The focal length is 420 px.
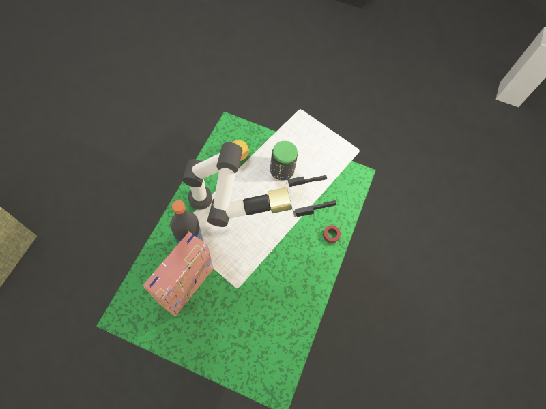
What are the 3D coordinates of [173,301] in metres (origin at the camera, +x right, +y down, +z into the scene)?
(-0.263, 0.256, 1.113)

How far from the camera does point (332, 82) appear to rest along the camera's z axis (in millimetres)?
2502

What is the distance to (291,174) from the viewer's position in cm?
141.6

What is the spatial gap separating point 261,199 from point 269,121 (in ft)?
4.229

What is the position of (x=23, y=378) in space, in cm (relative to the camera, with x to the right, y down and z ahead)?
(-102.3, 71.5, 173.5)

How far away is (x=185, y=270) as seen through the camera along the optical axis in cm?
106.0

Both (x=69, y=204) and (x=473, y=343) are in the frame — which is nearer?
(x=473, y=343)

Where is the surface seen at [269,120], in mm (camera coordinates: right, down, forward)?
(-17, -470, 2358)

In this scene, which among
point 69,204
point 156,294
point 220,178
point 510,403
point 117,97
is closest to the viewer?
point 156,294

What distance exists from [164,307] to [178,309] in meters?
0.049

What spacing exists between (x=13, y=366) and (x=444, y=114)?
2484 millimetres

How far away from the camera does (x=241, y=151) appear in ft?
3.646

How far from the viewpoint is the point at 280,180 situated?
1.431 meters

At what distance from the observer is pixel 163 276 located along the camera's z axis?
105.0 centimetres

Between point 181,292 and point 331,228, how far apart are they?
1.671ft

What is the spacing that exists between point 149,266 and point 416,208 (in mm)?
1438

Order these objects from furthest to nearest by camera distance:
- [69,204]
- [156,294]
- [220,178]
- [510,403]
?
[69,204] → [510,403] → [220,178] → [156,294]

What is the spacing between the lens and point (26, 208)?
80.69 inches

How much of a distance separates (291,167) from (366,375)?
3.383 ft

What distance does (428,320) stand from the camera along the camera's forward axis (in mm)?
1935

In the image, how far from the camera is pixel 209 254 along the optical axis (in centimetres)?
115.7

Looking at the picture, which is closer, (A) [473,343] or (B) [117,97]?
(A) [473,343]

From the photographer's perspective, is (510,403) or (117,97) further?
(117,97)
